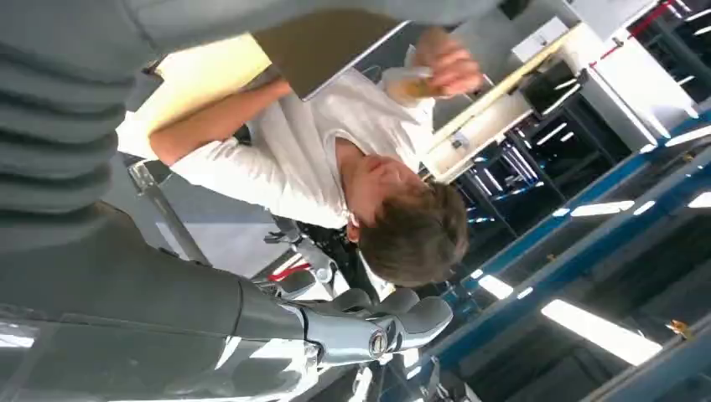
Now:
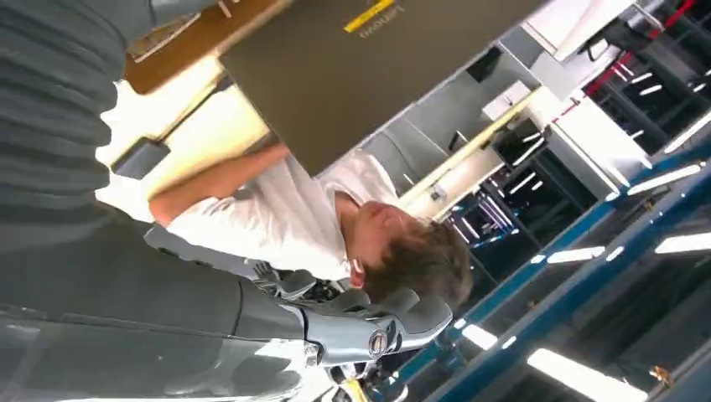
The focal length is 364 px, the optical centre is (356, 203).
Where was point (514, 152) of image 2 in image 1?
[544, 99]
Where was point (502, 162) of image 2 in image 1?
[530, 110]
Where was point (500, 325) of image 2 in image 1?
[517, 276]
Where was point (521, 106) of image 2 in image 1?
[555, 46]
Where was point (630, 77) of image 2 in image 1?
[685, 14]
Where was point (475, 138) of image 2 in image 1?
[503, 82]
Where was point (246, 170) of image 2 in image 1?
[247, 109]
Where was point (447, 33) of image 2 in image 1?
out of view
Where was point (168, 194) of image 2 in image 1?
[168, 131]
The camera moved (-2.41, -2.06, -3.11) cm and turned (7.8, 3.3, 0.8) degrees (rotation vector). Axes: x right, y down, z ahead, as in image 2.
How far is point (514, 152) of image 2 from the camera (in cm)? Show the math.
Match in image 1: (544, 99)
Lens distortion: small
Corrected for the turn = (544, 99) rotated by (-7.8, -3.3, -0.8) degrees = (512, 151)
Parallax in x = 512 - 514 = -2 px, too small to triangulate
Depth ≈ 299.8 cm
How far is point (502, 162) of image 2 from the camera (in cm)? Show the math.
Match in image 1: (530, 110)
Lens distortion: small
Corrected for the turn = (530, 110) rotated by (-7.8, -3.3, -0.8) degrees = (500, 161)
Parallax in x = 500 - 502 = -2 px, too small to triangulate
Depth ≈ 297.7 cm
